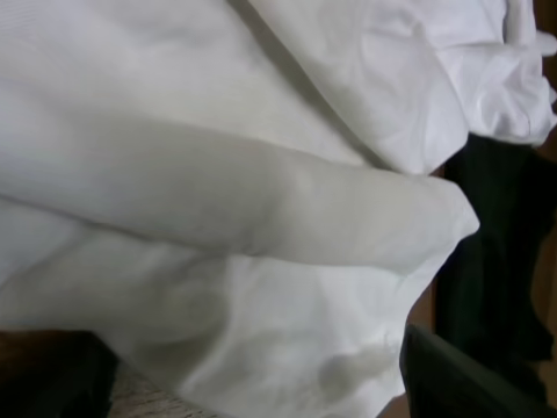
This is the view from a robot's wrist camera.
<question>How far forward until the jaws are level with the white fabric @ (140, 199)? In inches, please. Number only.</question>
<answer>0.7</answer>
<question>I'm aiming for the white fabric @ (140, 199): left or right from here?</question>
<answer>left</answer>
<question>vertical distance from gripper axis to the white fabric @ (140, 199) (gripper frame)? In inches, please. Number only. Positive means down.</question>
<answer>-1.2</answer>
